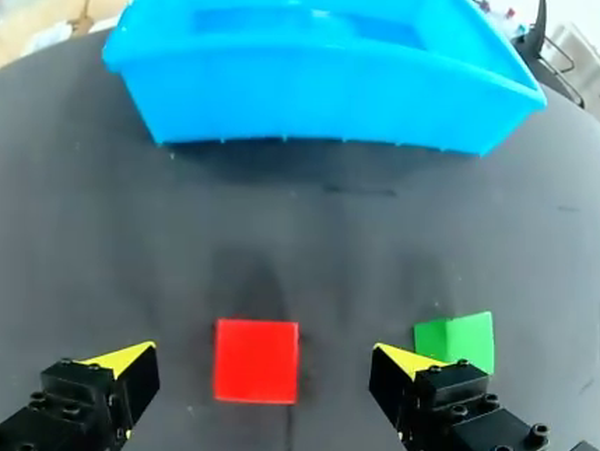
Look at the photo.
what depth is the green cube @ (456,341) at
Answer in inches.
4.2
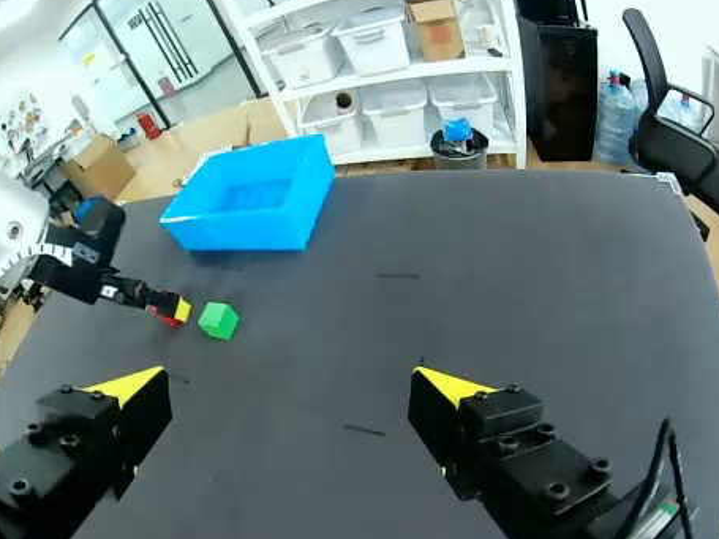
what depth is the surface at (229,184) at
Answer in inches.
21.7
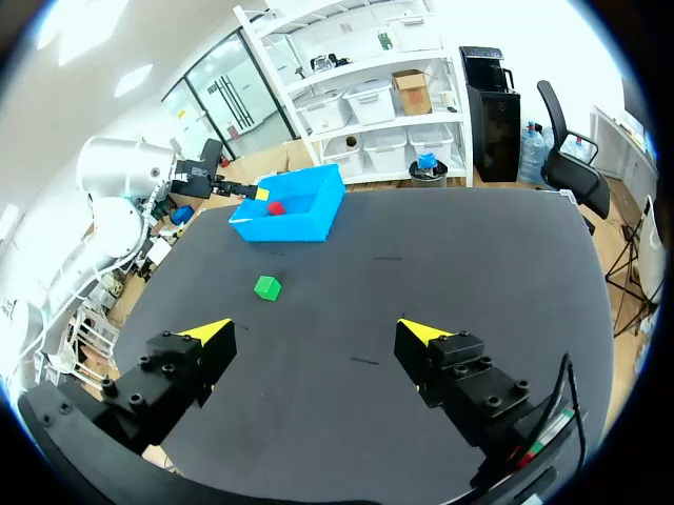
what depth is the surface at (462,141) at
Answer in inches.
46.5
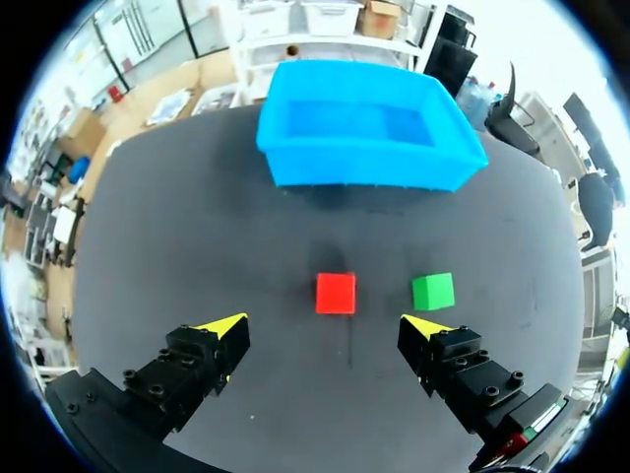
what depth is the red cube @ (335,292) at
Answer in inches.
6.2
